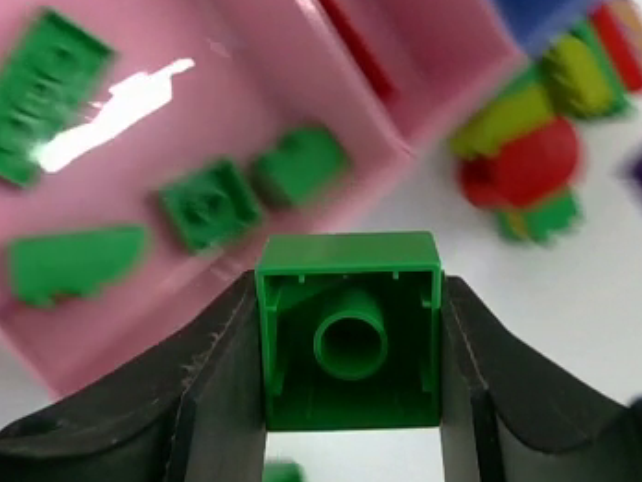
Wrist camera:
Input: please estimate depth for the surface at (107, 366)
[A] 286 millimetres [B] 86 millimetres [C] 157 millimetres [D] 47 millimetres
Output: A
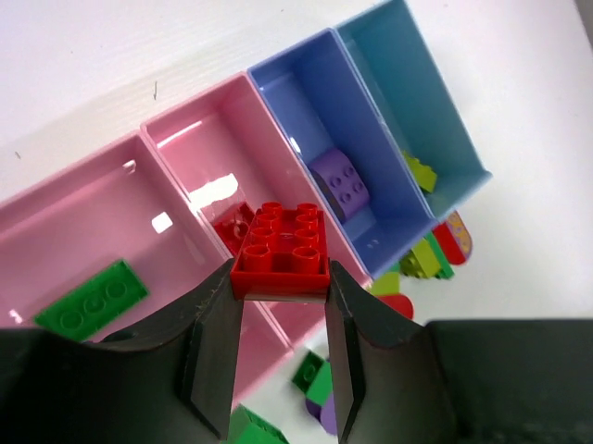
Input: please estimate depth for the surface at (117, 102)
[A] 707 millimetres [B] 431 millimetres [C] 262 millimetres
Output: C
